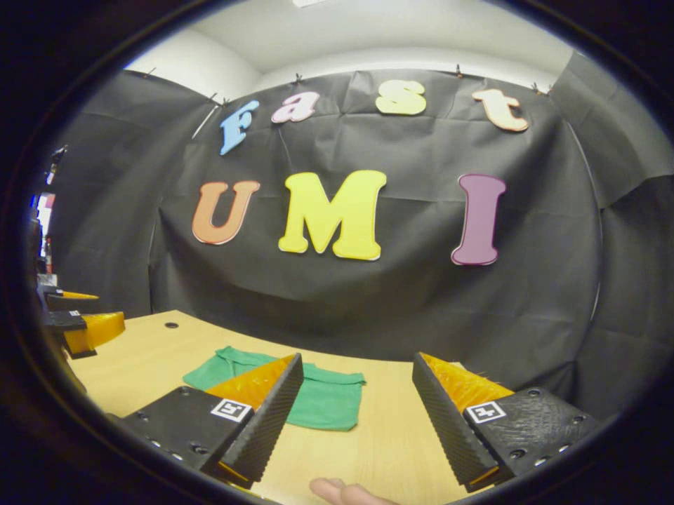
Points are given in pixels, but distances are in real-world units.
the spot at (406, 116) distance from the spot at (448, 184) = 356 mm
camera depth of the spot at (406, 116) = 654 mm
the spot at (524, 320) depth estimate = 459 mm
